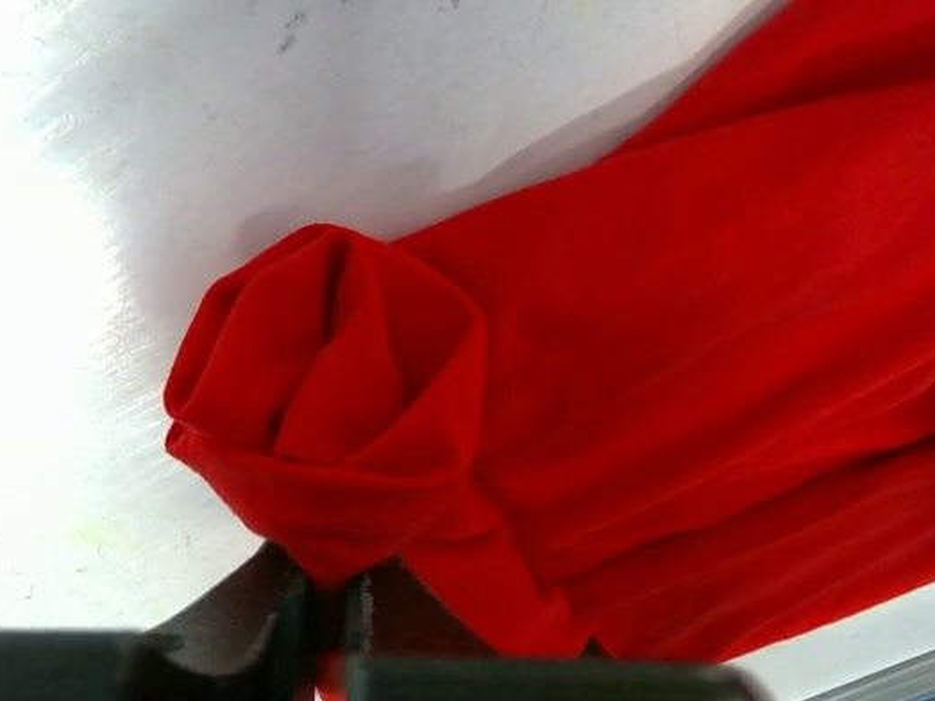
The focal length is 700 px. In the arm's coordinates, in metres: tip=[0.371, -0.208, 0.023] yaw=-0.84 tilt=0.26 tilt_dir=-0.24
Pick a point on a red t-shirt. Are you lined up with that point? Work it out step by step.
Red t-shirt: at (660, 322)
Where the gripper would land: (333, 475)
Gap right in the picture ≈ 0.062 m
Gap up in the picture ≈ 0.040 m
Picture right, in the arm's axes = (cos(yaw), sin(yaw)) = (cos(-0.84), sin(-0.84)) = (0.667, -0.745)
Picture up, in the arm's axes = (-sin(yaw), cos(yaw)) = (0.745, 0.667)
Move = gap right × picture right + gap up × picture up = 0.062 × (0.667, -0.745) + 0.040 × (0.745, 0.667) = (0.071, -0.020) m
Target = tip + move = (0.371, -0.208) + (0.071, -0.020) = (0.442, -0.228) m
Distance to move = √(0.071² + (-0.020)²) = 0.074 m
Lined up (within 0.02 m)? 0.074 ≥ 0.02, so no
